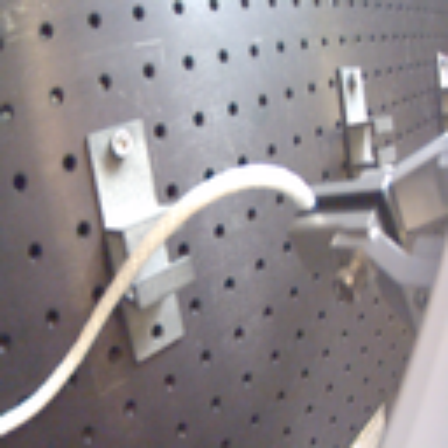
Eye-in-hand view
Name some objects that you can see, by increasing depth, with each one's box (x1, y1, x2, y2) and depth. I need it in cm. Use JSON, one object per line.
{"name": "metal screw", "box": [112, 130, 133, 158], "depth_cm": 16.8}
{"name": "silver metal bracket", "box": [88, 119, 196, 360], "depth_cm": 17.1}
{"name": "silver metal bracket", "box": [336, 66, 396, 178], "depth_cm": 26.7}

